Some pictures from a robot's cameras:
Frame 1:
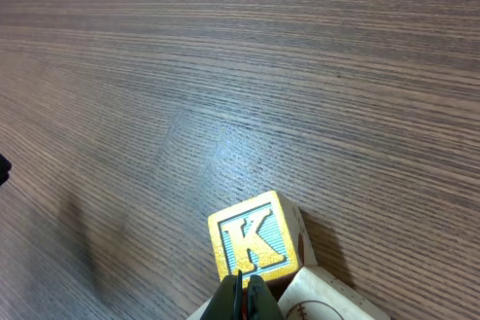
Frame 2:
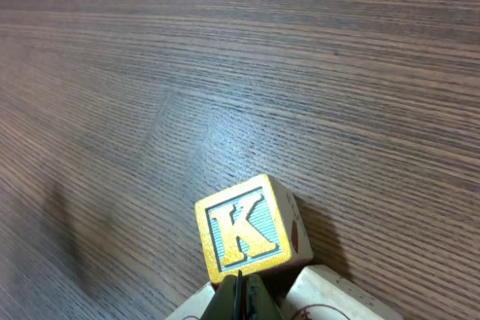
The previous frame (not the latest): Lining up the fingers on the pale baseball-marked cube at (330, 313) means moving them 26 mm to the right and 7 mm down.
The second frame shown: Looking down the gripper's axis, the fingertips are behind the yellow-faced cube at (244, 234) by 13 mm.
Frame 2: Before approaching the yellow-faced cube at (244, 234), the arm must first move 1 mm to the right and 11 mm up.
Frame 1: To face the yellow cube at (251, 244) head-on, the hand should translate 3 mm to the right and 3 mm up.
